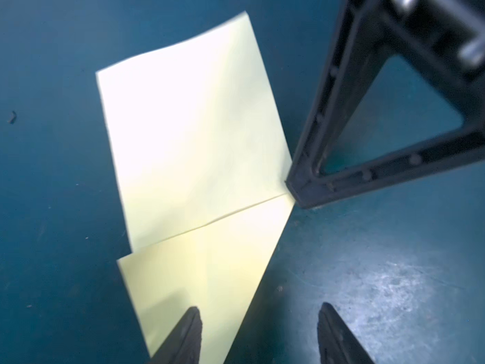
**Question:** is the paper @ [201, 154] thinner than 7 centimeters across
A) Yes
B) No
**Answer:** B

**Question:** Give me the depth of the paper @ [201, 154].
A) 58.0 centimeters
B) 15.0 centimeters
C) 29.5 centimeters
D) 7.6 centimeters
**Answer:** B

